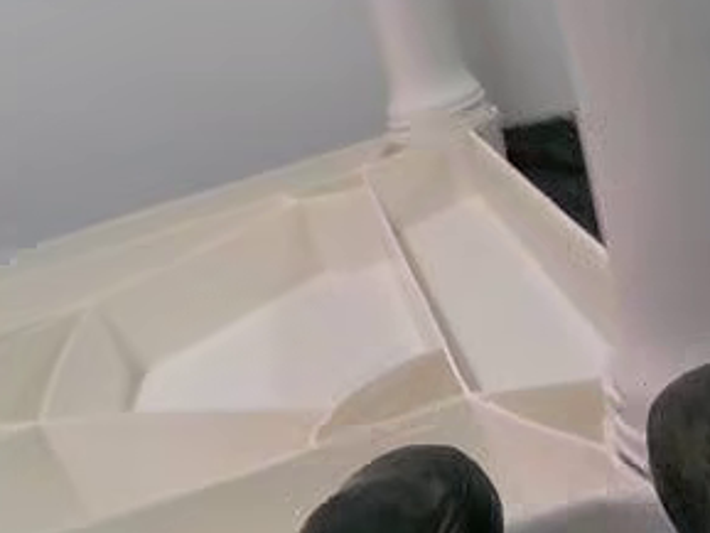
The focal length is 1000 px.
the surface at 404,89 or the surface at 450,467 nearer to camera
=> surface at 450,467
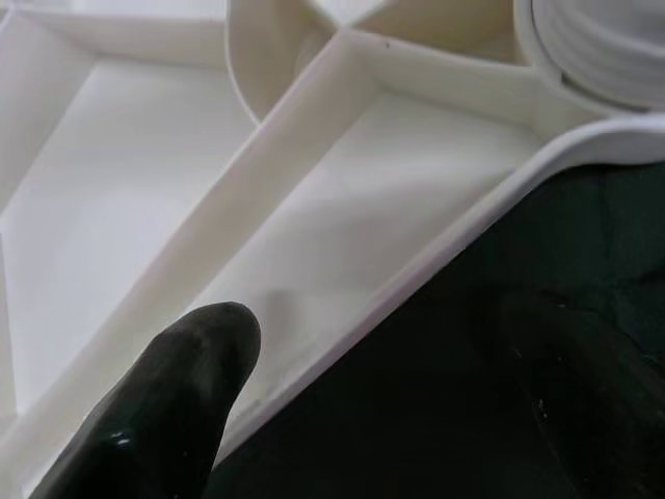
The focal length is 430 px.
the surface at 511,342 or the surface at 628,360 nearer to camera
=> surface at 628,360
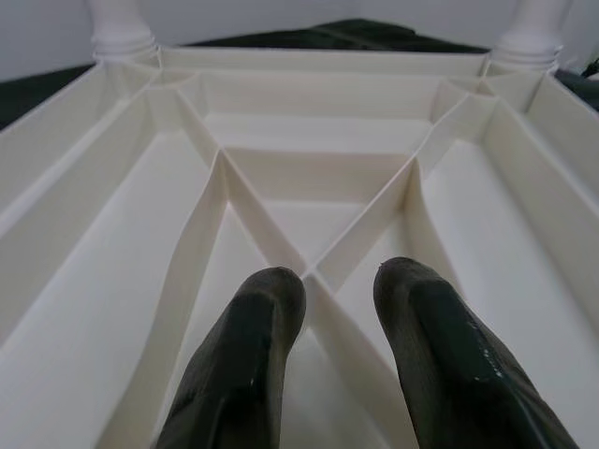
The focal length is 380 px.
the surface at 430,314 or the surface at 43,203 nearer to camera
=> surface at 430,314
